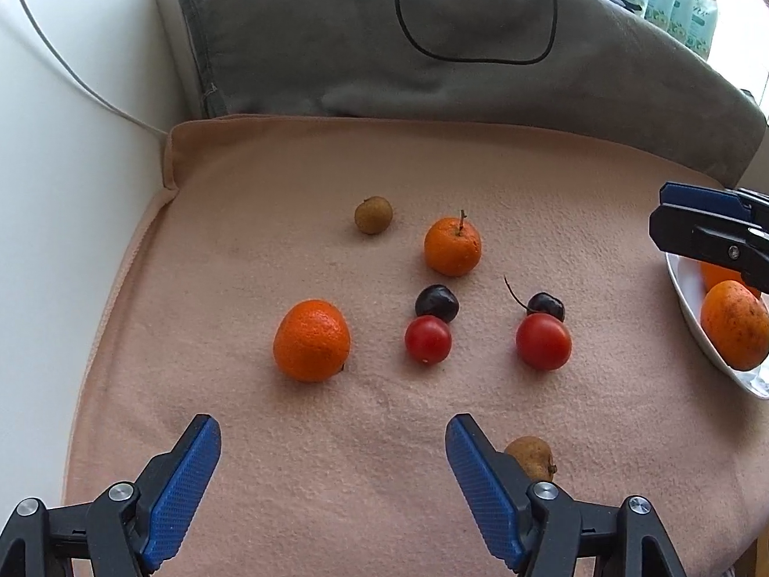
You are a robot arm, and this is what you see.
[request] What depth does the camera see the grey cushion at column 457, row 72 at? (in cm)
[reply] about 26 centimetres
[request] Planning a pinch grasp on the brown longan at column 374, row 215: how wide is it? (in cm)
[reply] about 3 centimetres
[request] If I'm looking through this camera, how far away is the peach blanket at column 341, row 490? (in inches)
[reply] about 6 inches
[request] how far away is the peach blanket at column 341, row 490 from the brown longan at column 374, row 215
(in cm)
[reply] about 17 centimetres
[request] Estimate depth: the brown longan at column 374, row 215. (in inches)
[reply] about 9 inches
